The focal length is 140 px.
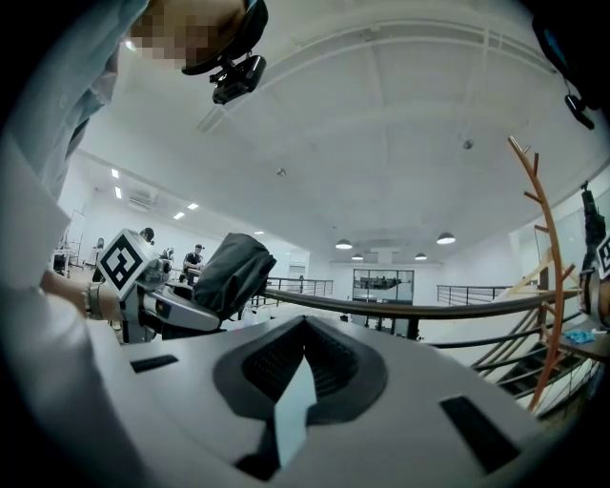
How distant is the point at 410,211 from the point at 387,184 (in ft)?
4.746

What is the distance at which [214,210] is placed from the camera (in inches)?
98.53

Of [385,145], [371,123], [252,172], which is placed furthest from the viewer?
[252,172]

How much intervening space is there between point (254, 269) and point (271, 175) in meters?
3.619

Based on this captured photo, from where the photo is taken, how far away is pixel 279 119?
6.479 ft

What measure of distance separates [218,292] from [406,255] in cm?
699.9

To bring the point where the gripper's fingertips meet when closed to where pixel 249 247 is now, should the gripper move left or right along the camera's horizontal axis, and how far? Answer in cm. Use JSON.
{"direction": "left", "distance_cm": 8.1}

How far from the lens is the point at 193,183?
6.767 ft

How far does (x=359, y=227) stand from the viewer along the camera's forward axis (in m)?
5.235

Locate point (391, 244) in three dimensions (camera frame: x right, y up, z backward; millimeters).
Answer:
(3563, -64, -5579)

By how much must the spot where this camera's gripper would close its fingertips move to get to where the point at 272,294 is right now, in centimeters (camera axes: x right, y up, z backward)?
(-27.2, -36.1, -97.7)

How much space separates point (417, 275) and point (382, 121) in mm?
6338

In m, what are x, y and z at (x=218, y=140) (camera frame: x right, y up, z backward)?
(-1.687, 1.955, -2.132)

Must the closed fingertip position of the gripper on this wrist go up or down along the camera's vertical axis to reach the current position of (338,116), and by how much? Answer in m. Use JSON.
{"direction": "up", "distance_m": 2.111}

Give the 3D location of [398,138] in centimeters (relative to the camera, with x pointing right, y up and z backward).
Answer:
(164.9, 188.2, -198.3)

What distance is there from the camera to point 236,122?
1.959 meters

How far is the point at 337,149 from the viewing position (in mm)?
2492

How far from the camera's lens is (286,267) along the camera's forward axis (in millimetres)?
6189

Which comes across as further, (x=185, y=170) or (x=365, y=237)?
(x=365, y=237)

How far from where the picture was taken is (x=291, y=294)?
1027 mm

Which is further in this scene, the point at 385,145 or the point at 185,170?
the point at 385,145

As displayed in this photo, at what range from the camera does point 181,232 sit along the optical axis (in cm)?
484.7

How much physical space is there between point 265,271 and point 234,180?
3.177 meters

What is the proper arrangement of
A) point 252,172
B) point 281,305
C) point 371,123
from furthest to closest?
point 281,305, point 252,172, point 371,123

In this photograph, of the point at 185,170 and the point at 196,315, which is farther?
the point at 185,170

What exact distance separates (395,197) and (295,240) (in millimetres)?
3200

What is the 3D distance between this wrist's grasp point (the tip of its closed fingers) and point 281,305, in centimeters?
499.6
